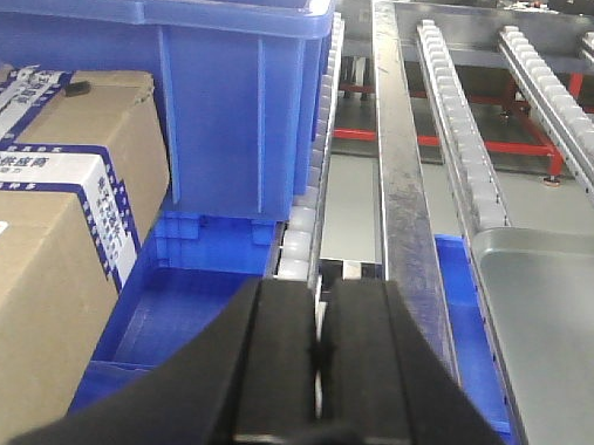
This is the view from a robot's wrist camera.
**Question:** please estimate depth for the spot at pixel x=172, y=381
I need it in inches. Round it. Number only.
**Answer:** 3

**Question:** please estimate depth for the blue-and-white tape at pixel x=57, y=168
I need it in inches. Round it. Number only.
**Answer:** 12

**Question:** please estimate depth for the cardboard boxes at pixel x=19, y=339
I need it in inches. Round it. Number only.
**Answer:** 10

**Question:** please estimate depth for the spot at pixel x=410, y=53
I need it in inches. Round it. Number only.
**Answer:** 37

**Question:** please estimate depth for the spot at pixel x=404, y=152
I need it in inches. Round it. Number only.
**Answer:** 22

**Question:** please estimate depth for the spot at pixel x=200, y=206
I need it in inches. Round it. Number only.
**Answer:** 18

